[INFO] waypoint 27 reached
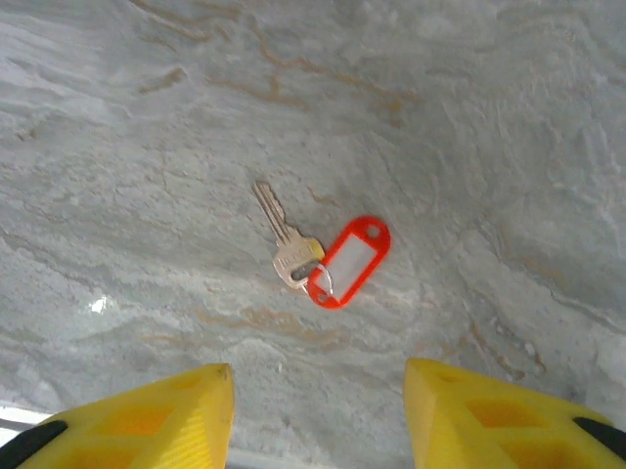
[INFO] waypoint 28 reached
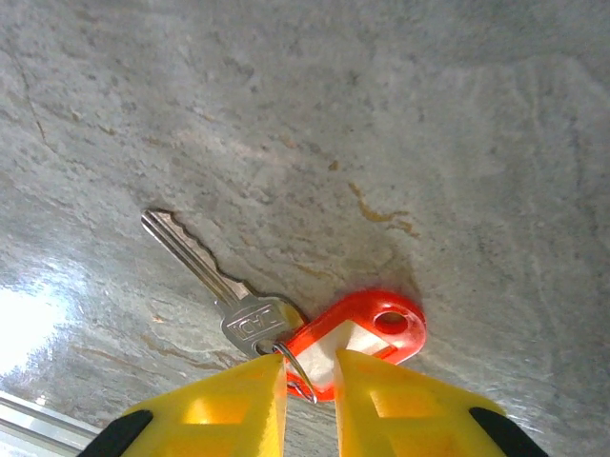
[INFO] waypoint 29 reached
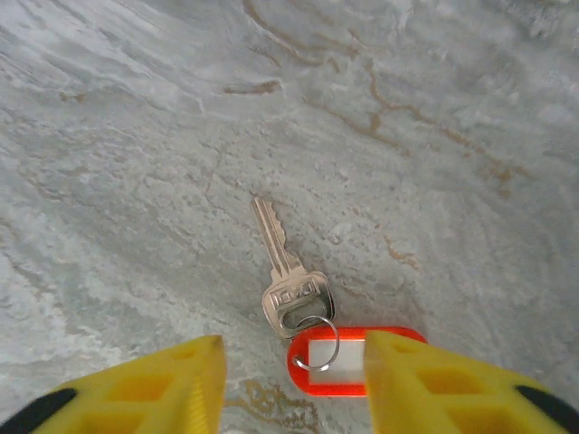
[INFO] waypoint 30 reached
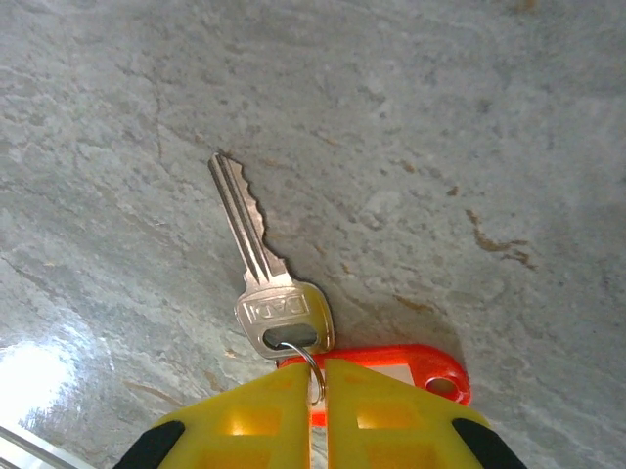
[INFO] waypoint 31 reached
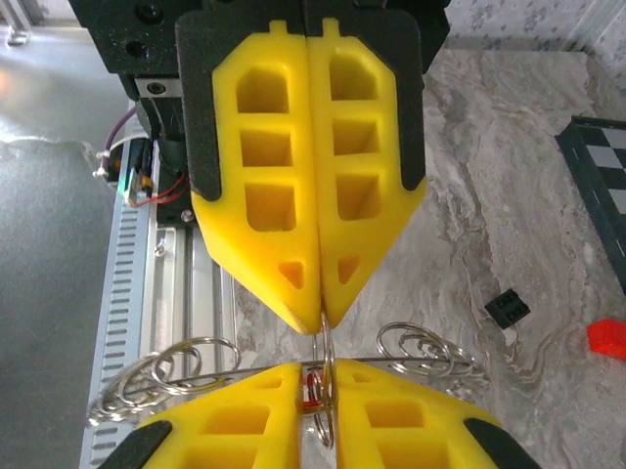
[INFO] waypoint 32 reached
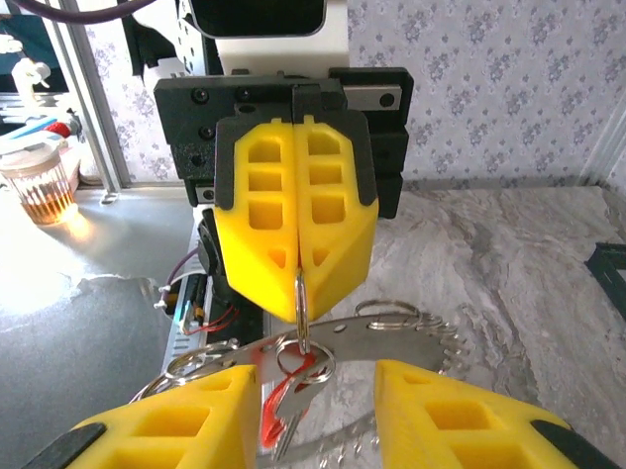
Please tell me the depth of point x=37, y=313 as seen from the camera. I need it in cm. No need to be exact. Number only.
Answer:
51
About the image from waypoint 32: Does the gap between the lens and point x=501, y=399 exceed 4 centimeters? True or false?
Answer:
True.
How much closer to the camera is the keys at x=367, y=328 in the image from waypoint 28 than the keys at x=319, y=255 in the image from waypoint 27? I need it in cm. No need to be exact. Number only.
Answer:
9
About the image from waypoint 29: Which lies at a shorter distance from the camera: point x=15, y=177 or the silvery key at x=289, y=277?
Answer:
silvery key at x=289, y=277
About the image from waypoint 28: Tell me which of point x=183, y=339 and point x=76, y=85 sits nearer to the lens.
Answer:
point x=76, y=85
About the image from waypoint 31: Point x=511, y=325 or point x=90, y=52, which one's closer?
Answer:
point x=511, y=325
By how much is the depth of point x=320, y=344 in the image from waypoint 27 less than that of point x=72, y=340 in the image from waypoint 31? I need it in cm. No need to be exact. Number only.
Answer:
17
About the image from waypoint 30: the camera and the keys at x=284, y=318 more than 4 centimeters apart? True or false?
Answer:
True.
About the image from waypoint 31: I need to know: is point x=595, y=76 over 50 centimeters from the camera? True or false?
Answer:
True.
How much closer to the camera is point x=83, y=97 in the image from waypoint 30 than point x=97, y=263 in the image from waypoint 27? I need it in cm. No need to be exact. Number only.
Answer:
11
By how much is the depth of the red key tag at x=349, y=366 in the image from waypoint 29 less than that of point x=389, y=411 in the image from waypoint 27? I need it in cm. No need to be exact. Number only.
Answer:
7
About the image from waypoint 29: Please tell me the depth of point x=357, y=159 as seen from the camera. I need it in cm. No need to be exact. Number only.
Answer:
14
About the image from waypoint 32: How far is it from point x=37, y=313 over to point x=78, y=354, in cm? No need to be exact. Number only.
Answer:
10
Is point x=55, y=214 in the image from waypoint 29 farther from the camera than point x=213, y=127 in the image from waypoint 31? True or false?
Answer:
True.
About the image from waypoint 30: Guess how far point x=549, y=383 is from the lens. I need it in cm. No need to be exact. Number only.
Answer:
8
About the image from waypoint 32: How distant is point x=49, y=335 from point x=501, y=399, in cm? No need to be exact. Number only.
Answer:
57
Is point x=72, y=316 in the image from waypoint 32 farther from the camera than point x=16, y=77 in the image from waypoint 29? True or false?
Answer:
True.
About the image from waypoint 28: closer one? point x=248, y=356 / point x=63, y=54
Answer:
point x=63, y=54
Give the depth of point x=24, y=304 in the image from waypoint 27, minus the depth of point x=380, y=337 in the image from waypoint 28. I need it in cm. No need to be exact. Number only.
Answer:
13
